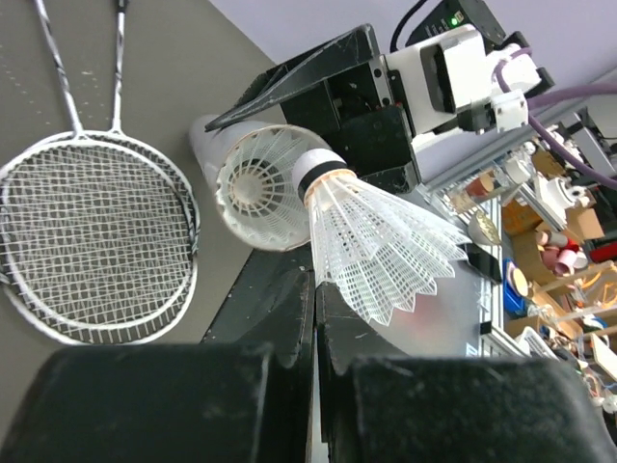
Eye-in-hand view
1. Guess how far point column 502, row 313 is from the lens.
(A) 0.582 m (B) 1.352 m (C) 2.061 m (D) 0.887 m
D
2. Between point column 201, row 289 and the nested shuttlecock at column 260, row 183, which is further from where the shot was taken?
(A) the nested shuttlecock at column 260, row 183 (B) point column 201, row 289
B
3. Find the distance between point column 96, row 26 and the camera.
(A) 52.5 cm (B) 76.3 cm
A
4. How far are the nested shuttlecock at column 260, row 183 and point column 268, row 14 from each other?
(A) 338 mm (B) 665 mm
B
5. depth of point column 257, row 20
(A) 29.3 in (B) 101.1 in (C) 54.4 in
A
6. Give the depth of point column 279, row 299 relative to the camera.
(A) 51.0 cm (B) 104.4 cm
A
